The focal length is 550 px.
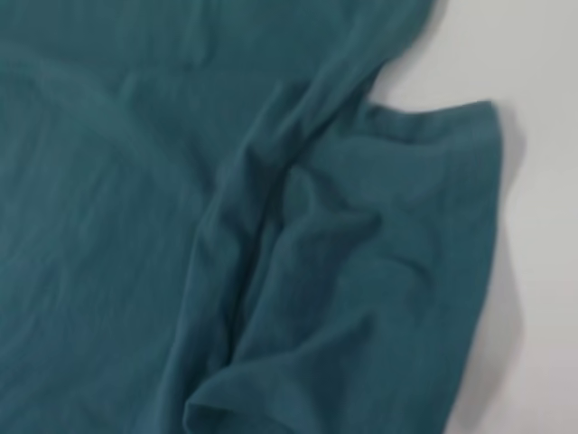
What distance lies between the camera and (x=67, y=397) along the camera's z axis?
26.5 cm

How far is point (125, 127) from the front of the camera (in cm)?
31.6

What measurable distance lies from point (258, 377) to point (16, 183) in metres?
0.198

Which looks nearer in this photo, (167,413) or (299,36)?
(167,413)

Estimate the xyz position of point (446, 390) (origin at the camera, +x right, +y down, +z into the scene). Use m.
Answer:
(0.060, 0.068, 0.218)

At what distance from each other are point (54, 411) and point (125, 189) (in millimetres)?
116

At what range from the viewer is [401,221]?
24.8cm

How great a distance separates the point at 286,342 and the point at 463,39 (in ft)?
0.566

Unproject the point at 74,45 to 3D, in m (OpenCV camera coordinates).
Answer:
(-0.142, -0.112, 0.357)

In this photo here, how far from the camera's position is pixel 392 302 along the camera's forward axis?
236 millimetres

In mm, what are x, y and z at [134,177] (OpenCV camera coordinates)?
(-88, -22, 302)

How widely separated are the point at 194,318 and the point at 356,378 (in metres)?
0.079

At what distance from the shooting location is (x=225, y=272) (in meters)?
0.260

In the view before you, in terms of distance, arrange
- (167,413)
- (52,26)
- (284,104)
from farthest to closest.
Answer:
(52,26) → (284,104) → (167,413)

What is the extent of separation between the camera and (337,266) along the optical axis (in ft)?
0.820

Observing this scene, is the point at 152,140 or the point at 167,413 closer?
the point at 167,413

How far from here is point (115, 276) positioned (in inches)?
11.14

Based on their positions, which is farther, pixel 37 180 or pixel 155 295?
pixel 37 180

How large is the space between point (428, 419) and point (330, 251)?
0.081 metres

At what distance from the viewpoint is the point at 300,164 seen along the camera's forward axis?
27.4cm

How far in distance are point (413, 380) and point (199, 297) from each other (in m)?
0.103

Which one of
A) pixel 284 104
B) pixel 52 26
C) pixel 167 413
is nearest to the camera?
pixel 167 413

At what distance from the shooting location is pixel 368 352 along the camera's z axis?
231mm
